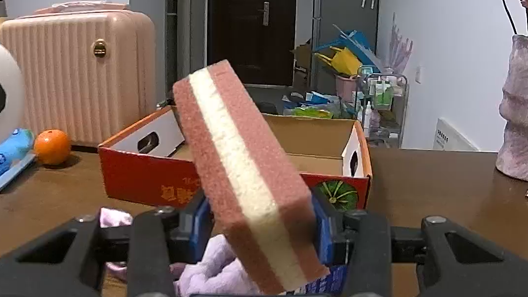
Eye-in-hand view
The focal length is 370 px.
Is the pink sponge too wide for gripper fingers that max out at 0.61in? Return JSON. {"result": true}
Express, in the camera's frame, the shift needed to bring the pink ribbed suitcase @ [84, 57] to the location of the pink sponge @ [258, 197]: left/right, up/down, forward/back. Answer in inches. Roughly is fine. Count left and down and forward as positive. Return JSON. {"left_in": -11, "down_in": 4, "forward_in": -17}
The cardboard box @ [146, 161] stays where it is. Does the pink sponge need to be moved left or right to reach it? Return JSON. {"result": "left"}
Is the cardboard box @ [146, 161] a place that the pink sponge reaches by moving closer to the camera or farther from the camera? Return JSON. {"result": "farther"}
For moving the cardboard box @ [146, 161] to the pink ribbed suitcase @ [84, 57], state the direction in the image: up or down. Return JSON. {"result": "up"}
